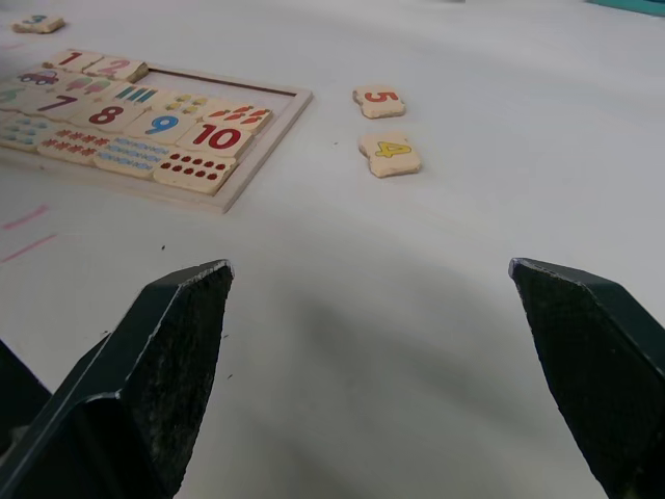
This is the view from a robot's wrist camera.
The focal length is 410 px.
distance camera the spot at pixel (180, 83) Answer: 27.7cm
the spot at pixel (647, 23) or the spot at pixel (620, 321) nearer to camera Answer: the spot at pixel (620, 321)
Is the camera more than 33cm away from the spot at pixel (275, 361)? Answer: no
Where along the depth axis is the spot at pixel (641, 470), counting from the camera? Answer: 6.1cm
